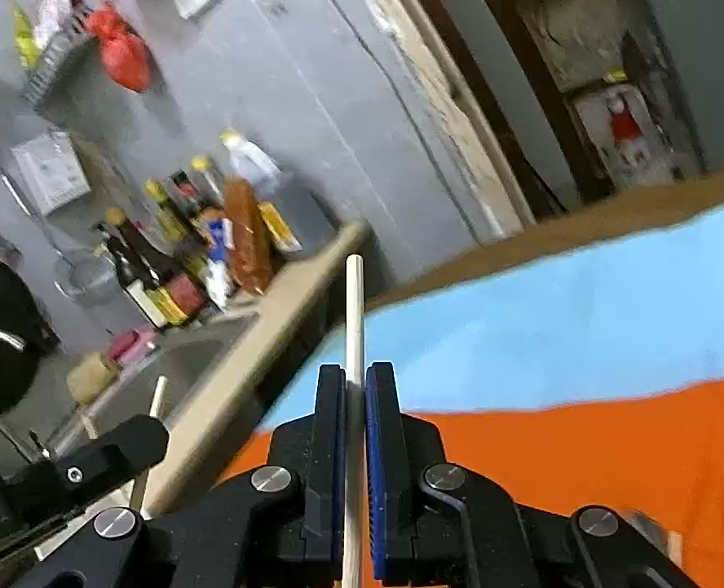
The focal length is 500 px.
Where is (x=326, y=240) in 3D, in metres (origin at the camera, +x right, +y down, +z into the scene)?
(-0.060, -0.091, 0.850)

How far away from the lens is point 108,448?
0.497 ft

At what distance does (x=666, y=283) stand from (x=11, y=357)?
1.01 meters

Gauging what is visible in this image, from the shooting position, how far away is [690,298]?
29.4 cm

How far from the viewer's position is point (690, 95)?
796mm

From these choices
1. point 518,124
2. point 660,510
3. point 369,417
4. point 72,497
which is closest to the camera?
point 369,417

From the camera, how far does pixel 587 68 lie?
162.3 centimetres

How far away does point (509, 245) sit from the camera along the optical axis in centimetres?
47.6

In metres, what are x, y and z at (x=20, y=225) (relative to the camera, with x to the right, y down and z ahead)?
(-0.710, -0.129, 0.863)

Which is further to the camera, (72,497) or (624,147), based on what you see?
(624,147)

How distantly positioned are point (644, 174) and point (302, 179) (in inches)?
46.71

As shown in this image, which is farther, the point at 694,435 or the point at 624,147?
the point at 624,147

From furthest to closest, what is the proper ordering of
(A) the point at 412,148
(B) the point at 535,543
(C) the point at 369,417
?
(A) the point at 412,148 > (C) the point at 369,417 > (B) the point at 535,543

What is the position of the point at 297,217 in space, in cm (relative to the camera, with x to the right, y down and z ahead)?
(-10.6, -12.6, 81.8)

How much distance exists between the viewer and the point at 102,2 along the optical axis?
2.542 feet

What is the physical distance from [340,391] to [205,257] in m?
0.92

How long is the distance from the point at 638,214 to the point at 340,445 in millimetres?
392

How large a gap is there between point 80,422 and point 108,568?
94.6cm

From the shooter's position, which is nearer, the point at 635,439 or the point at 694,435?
the point at 694,435

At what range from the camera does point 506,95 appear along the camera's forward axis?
178.4 cm

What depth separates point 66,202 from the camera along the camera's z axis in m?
0.90

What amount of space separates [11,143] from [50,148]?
115mm

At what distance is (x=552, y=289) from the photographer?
0.39 m
